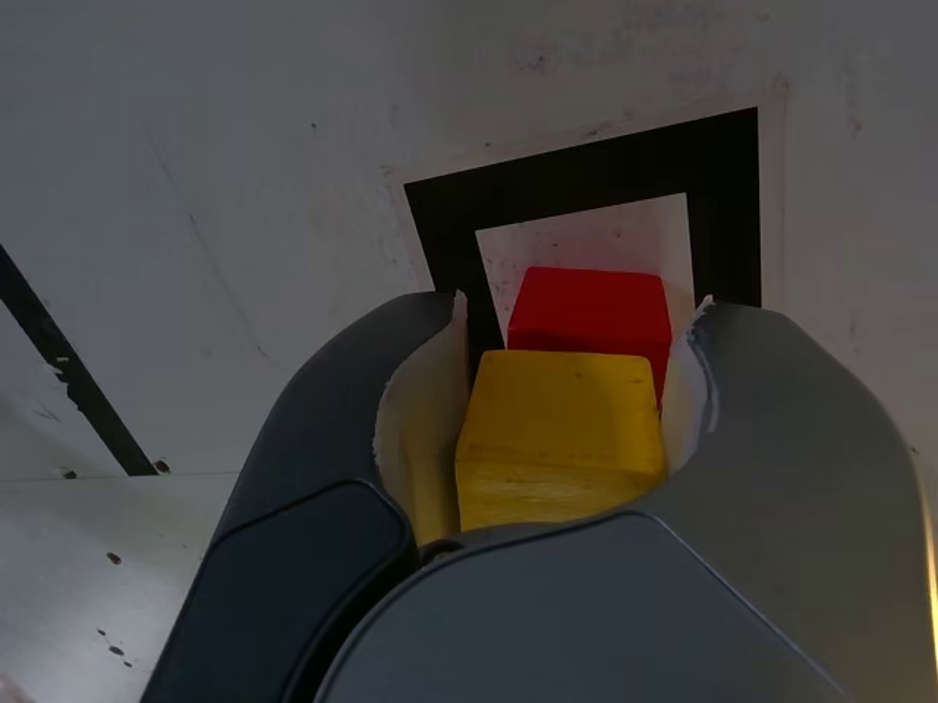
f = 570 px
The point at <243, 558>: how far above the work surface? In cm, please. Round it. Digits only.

13

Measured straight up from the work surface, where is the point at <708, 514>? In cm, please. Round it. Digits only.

11

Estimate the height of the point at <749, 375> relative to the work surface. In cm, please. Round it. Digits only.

9

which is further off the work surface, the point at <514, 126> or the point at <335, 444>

point at <335, 444>

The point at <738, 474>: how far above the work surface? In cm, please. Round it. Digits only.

11

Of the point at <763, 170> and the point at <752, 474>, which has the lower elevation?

point at <763, 170>

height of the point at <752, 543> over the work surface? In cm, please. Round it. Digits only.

12

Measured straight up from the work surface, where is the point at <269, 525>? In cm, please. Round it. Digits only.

12

